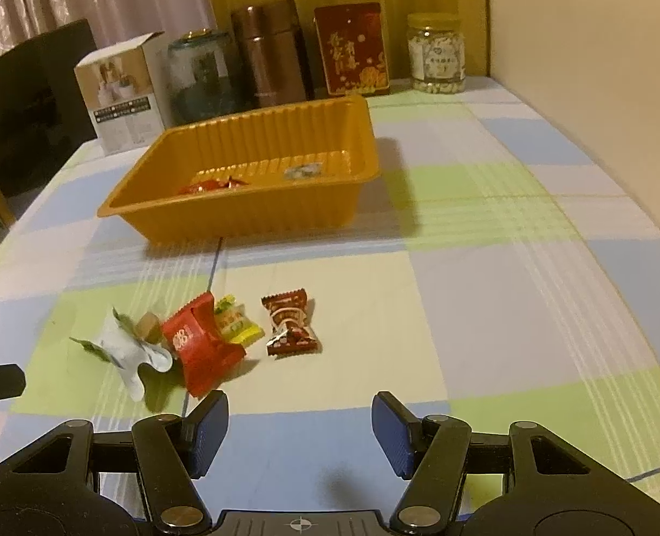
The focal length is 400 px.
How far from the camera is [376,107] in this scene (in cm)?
61.3

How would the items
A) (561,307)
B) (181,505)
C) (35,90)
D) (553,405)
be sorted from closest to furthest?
(181,505) → (553,405) → (561,307) → (35,90)

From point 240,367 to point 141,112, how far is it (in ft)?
1.720

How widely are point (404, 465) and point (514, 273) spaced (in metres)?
0.260

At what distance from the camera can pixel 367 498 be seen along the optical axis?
19.5cm

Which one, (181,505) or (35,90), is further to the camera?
(35,90)

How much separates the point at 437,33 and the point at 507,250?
0.443 meters

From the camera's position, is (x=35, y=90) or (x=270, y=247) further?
(x=35, y=90)

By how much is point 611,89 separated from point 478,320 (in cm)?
36.4

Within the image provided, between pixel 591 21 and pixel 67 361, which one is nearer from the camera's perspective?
pixel 67 361

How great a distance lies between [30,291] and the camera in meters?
0.374

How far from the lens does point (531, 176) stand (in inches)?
16.53

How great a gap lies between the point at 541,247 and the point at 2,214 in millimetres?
1179

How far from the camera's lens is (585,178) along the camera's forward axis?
411mm

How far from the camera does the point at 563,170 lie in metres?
0.427

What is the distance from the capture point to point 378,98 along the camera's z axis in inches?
25.33

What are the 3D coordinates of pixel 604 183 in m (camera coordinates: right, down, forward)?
(0.331, -0.108, 0.401)

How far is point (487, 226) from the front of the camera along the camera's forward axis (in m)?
0.361

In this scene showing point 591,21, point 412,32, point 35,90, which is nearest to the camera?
point 591,21

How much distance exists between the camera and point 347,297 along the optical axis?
31.4cm

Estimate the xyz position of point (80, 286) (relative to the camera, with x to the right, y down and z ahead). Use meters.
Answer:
(-0.260, 0.015, 0.368)

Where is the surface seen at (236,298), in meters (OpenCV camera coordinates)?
(-0.077, 0.024, 0.329)

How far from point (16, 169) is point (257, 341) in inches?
38.20
